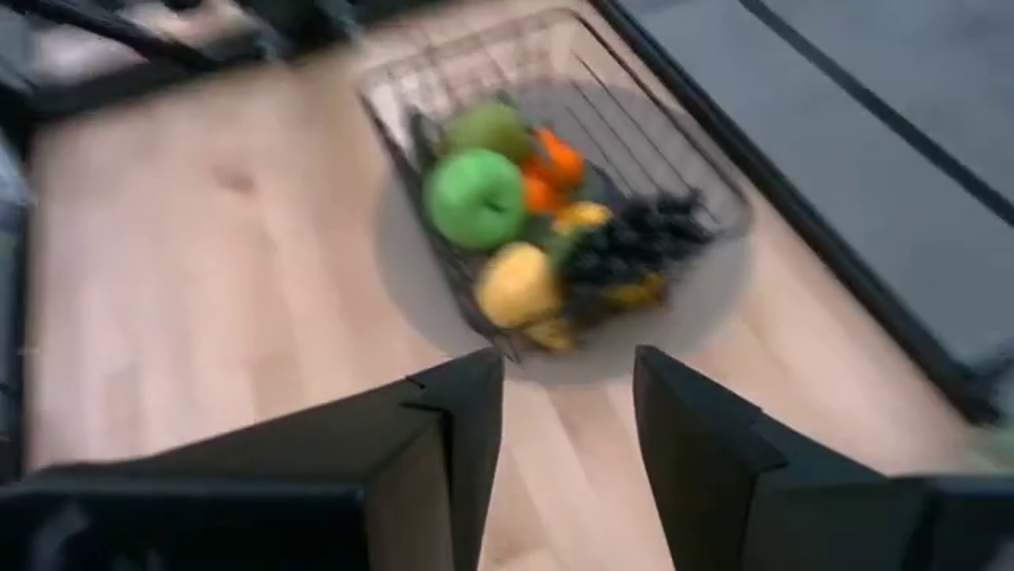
[INFO] the apple at column 472, row 191 measured width: 8 cm.
[INFO] distance the green fruit at column 487, row 127 to the basket at column 541, row 62: 21 cm.
[INFO] the apple at column 472, row 191 camera range: 40 cm.
